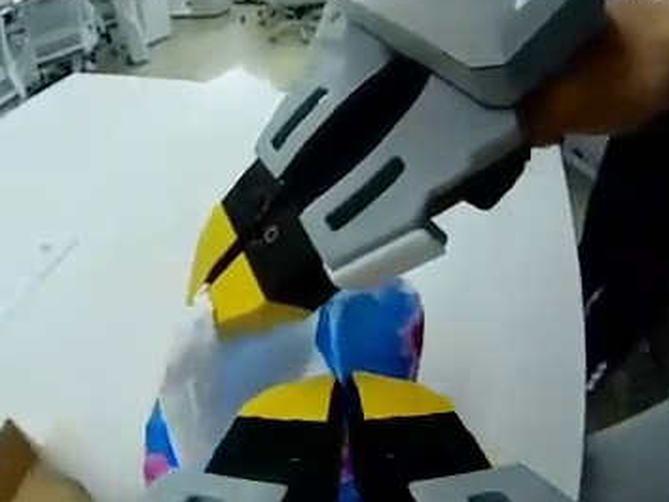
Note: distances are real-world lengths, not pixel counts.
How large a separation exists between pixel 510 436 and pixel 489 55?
29.8cm

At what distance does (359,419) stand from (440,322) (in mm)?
278

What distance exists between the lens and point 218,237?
13.8 centimetres

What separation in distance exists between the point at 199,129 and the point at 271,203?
1.765 feet

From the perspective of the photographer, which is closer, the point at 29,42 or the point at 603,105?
the point at 603,105

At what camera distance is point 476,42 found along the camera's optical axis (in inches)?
2.62

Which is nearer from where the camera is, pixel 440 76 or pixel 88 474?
pixel 440 76

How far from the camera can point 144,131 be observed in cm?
59.6

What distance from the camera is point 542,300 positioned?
36.3 cm

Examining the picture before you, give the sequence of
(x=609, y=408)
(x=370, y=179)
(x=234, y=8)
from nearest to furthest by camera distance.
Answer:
(x=370, y=179), (x=609, y=408), (x=234, y=8)

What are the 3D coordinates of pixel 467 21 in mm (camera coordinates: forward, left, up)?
(64, -25, 43)

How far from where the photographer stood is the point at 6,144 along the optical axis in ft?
1.943

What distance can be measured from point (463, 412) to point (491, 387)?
0.113 feet

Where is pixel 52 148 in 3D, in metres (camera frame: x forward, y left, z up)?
(0.574, 0.511, 0.164)

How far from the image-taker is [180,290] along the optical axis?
0.376m

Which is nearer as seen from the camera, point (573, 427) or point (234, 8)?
point (573, 427)

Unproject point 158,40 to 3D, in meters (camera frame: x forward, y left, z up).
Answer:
(3.426, 1.850, 2.095)

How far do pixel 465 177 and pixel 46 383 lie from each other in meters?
0.390

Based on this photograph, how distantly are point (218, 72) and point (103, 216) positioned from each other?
2677 millimetres

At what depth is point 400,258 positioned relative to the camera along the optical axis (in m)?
0.101

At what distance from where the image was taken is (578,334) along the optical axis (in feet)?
1.088

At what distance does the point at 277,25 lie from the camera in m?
3.342

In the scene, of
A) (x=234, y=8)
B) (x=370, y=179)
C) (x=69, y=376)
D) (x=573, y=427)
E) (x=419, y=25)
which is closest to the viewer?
(x=419, y=25)
